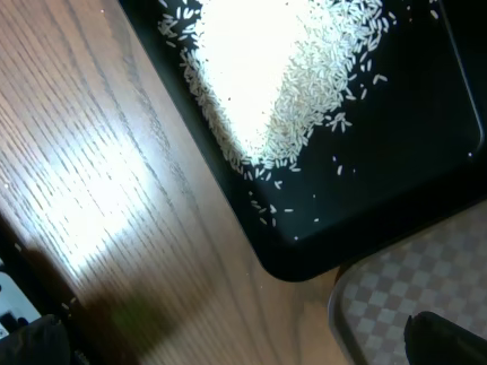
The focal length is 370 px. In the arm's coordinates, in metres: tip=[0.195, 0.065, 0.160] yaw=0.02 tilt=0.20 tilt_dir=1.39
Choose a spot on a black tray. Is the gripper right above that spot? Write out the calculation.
Black tray: at (441, 145)
Going straight down, the gripper lands at: (224, 197)
Offset right in the picture ~ 0.151 m
Offset up in the picture ~ 0.033 m
Picture right, in the arm's axes = (cos(yaw), sin(yaw)) = (cos(0.02), sin(0.02)) = (1.000, 0.020)
Picture up, in the arm's axes = (-sin(yaw), cos(yaw)) = (-0.020, 1.000)
Move = offset right * picture right + offset up * picture up = 0.151 * (1.000, 0.020) + 0.033 * (-0.020, 1.000) = (0.150, 0.036) m
Goal = tip + move = (0.195, 0.065) + (0.150, 0.036) = (0.345, 0.101) m
Distance to move = sqrt(0.150**2 + 0.036**2) = 0.154 m
Lined up (within 0.02 m)? 0.154 >= 0.02, so no
